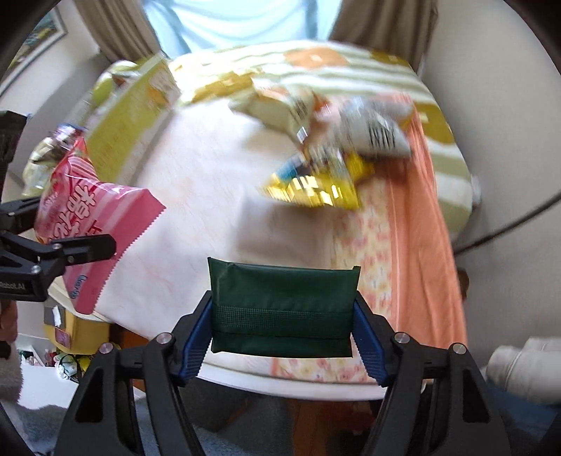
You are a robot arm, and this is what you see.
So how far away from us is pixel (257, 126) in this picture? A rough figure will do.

291 mm

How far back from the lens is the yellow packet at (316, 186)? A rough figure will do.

183 mm

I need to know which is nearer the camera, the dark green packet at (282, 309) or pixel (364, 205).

The dark green packet at (282, 309)

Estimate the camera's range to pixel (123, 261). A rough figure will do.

231 mm

